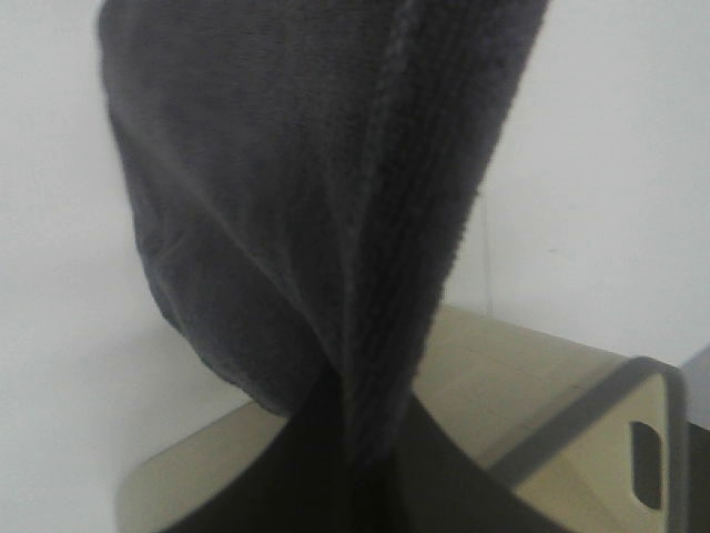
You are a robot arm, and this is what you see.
- What is the distance between the camera and pixel [675, 313]? Answer in mm.
- about 749 millimeters
- What is the distance between the camera and pixel [518, 456]? Answer in mm.
- about 277 millimeters
- What is the distance between the camera and pixel [36, 371]? Answer in mm.
- about 339 millimeters
